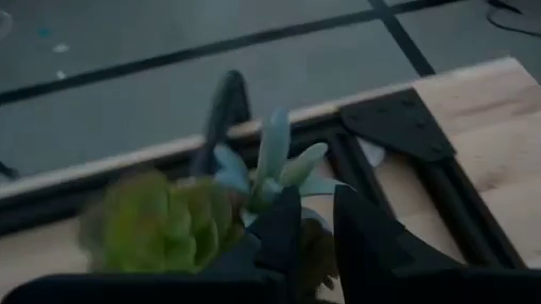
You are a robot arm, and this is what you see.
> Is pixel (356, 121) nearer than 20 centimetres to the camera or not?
No.
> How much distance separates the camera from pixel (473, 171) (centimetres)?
23.7 centimetres.
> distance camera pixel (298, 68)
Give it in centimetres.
142.6 centimetres.
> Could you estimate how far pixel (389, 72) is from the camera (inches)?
54.7 inches.
